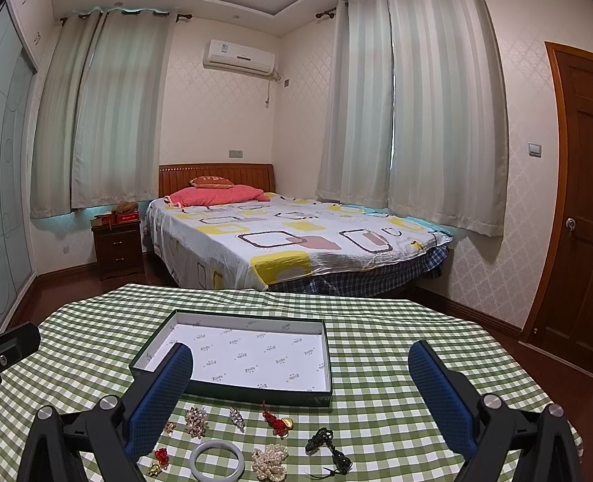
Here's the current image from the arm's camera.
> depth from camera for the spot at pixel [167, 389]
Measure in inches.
3.1 in from the camera.
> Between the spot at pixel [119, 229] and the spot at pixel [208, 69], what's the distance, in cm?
About 195.4 cm, straight-line.
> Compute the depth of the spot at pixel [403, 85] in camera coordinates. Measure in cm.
Its depth is about 164.9 cm.
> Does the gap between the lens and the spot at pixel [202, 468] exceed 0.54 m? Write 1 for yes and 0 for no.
0
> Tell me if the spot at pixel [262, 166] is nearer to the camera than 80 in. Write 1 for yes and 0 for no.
0
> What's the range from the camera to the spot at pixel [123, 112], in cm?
Its depth is about 192.0 cm.
